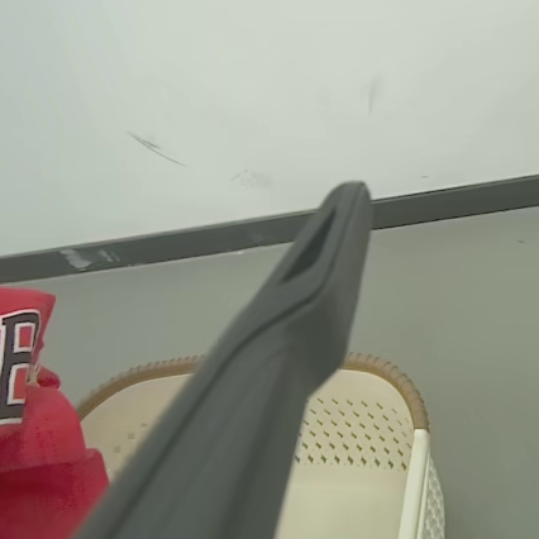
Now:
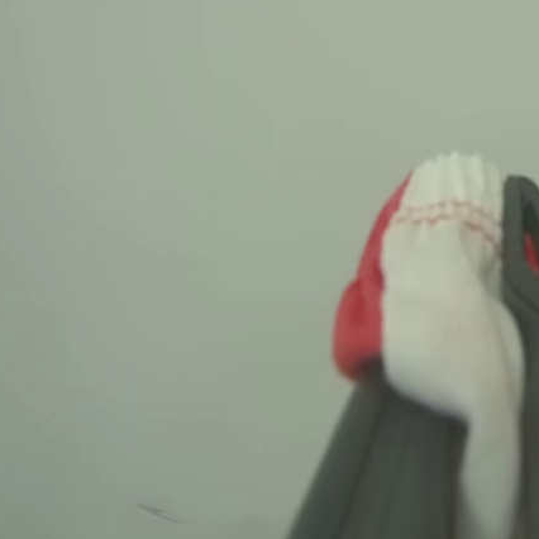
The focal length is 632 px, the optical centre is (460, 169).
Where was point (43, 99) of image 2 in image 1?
out of view
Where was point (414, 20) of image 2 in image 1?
out of view
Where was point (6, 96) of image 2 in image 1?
out of view
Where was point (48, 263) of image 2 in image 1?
out of view
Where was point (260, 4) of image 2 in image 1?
out of view
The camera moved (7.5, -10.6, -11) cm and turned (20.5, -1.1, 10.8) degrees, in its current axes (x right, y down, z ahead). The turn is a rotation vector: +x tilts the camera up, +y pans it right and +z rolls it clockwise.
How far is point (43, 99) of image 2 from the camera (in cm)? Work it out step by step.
Match in image 1: out of view, so can't triangulate
Depth by eye ≈ 55.9 cm
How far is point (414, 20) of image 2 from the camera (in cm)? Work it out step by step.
Match in image 1: out of view, so can't triangulate
Depth by eye ≈ 54.8 cm
